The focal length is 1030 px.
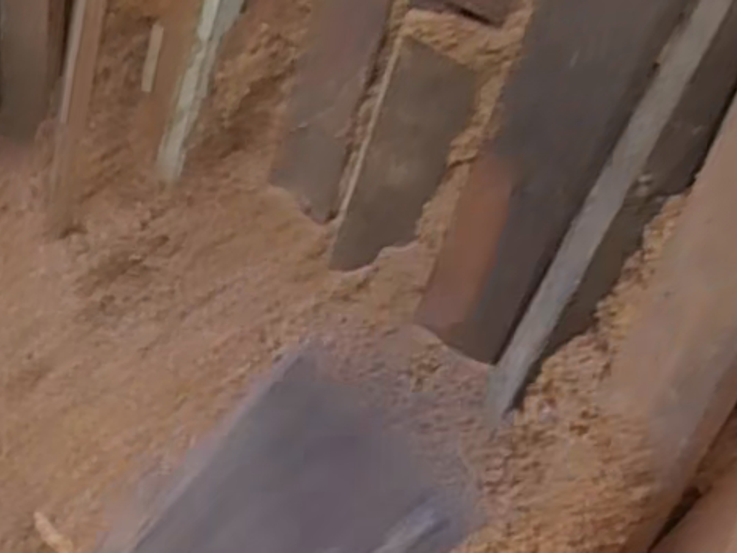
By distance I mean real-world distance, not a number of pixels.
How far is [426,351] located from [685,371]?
0.32m

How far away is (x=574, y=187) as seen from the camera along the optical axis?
3.127ft

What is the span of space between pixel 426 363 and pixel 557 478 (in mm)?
197

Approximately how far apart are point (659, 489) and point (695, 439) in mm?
70

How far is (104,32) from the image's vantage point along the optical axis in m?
1.23

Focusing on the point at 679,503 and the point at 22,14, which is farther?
the point at 22,14

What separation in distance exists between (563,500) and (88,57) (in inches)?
29.85

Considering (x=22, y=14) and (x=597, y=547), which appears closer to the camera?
(x=597, y=547)

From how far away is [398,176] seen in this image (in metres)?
1.10

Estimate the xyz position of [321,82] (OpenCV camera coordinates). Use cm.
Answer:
(-5.1, -21.1, 111.7)

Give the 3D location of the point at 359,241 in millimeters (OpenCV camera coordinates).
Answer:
(-11, -40, 1168)

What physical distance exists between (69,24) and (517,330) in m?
0.69

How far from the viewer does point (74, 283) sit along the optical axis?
1.35m

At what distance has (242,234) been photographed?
129.4 centimetres

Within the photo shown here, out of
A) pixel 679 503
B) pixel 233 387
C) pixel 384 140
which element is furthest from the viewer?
pixel 233 387

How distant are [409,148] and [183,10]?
0.33m

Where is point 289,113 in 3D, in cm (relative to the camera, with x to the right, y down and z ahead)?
(-9.1, -18.8, 118.8)

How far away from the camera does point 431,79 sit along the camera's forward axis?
3.322 ft

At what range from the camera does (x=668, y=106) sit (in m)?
0.84

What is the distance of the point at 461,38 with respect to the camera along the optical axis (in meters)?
0.99

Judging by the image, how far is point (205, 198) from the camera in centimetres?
130.8

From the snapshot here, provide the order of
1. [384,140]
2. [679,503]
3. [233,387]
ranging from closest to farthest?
[679,503] < [384,140] < [233,387]
